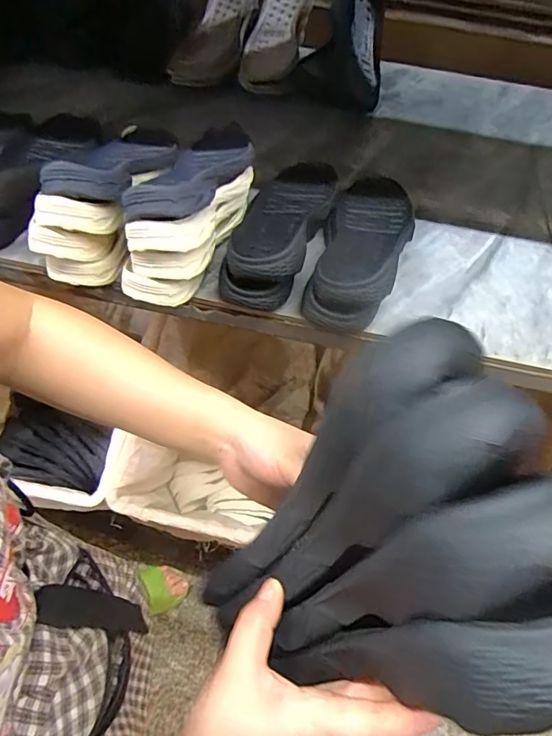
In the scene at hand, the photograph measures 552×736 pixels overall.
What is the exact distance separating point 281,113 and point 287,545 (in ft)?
2.72

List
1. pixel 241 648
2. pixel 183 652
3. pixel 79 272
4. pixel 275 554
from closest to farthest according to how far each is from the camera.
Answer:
pixel 241 648 → pixel 275 554 → pixel 79 272 → pixel 183 652

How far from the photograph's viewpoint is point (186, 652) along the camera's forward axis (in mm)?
1177

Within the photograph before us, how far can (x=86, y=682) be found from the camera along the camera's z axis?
41.1 centimetres

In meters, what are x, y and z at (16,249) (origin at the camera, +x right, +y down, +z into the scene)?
(-0.333, -0.151, 0.626)

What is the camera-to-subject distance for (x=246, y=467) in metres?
0.37

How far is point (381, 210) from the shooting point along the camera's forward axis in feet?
2.25

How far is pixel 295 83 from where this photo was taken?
919mm

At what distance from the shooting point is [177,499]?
4.020 ft

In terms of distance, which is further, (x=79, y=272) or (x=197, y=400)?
(x=79, y=272)

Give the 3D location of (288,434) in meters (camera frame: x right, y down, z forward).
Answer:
(0.009, 0.050, 0.370)

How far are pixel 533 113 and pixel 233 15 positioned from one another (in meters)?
0.62

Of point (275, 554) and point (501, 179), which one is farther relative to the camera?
point (501, 179)

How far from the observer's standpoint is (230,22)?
37.04 inches

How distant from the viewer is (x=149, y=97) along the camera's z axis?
0.93 metres

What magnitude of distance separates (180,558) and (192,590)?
94 mm

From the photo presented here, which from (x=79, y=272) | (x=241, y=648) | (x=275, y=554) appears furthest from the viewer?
(x=79, y=272)

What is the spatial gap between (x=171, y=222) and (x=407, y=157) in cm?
54.9

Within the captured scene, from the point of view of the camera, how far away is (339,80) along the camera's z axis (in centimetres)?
92.8

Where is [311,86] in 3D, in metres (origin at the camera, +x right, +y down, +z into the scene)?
(0.067, -0.530, 0.922)

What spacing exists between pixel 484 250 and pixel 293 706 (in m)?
0.64

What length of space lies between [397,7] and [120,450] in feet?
6.30
